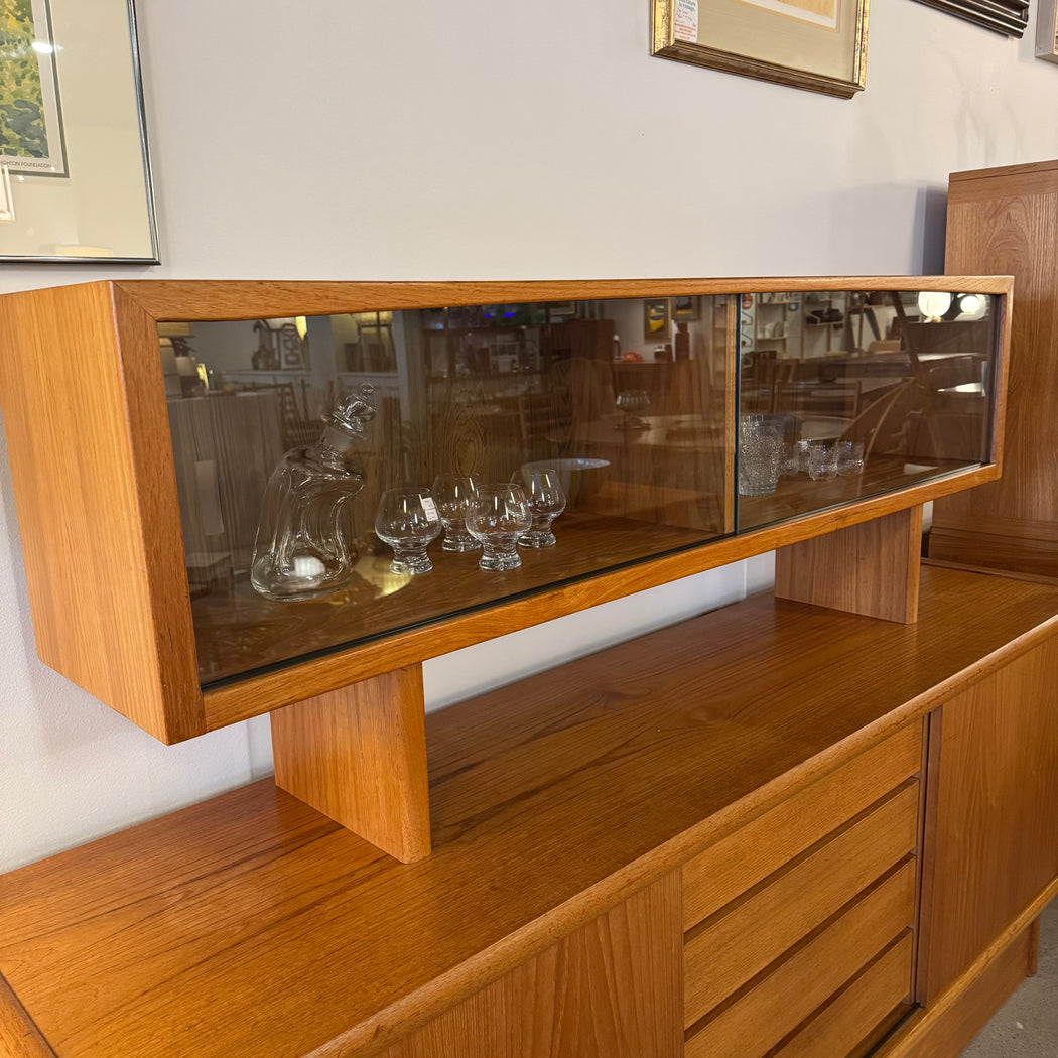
Depth to the small glass tumbler seen at (499, 525), please.
=> 1.7 m
From this vantage point, how far off is the drawer front seen at (796, 900)?
=> 1.8 m
Need the closer of point (960, 394) and the glass decanter to the camera.
=> the glass decanter
I'd like the distance from the camera to point (529, 53).
=> 1.9 m
How far does point (547, 293) lie from the point of view of this shot?
=> 1.6 m
Range to point (394, 251)?
=> 1.8 m
How long would a straight line from the small glass tumbler seen at (499, 525) to the drawer front seen at (796, 900) be?
=> 0.6 m
